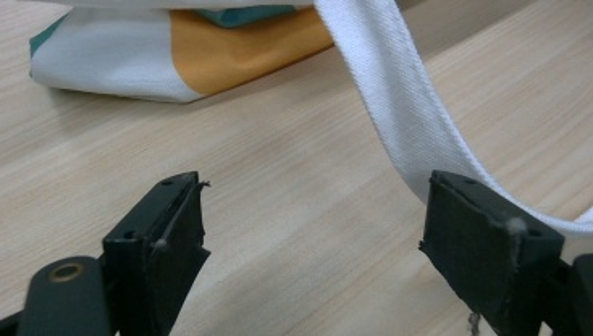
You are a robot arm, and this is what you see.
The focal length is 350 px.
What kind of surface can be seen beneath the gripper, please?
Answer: It is a light surface with a wood-grain pattern.
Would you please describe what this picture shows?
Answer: Two black gripper fingers reach in from the lower corners, with a white strap looping down on the right and a folded fabric item in white, orange and teal at the top left.
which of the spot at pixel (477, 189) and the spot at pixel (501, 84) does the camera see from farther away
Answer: The spot at pixel (501, 84).
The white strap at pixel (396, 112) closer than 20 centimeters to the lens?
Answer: Yes.
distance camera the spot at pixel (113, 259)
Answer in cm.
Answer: 6.5 centimeters.
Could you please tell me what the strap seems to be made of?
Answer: White woven fabric
